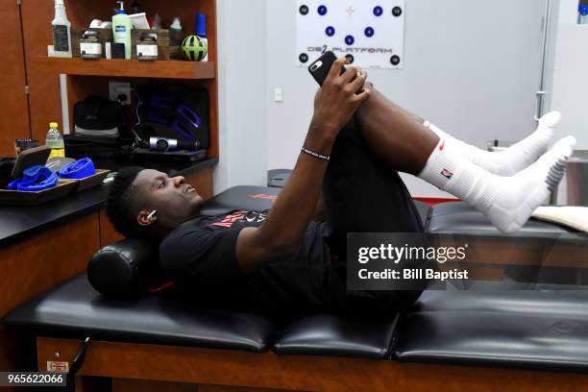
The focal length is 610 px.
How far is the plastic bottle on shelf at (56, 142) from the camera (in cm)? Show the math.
Endpoints: (51, 122), (57, 157)
Actual size ≈ 14.3 cm
Apparent size = √((57 - 51)² + (157 - 122)²) = 36 px
Depth = focal length · actual size / apparent size = 610 · 14.3 / 36 = 242.3 cm
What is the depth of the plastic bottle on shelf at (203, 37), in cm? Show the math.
Endpoints: (200, 12), (203, 61)
Actual size ≈ 22.2 cm
Apparent size = √((203 - 200)² + (61 - 12)²) = 49 px
Depth = focal length · actual size / apparent size = 610 · 22.2 / 49 = 276.4 cm
